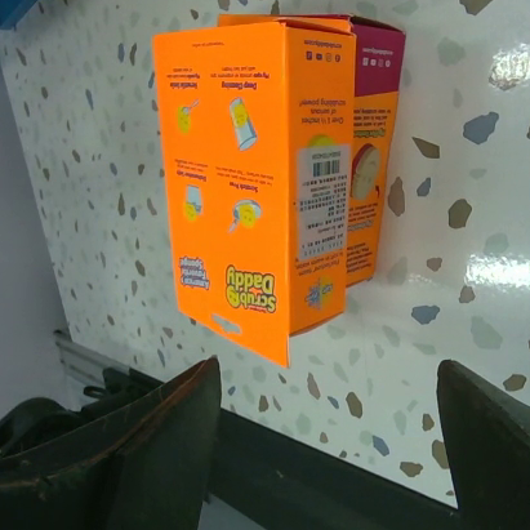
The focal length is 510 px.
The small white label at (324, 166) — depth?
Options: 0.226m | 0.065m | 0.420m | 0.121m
0.226m
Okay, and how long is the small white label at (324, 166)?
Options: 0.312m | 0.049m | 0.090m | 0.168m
0.049m
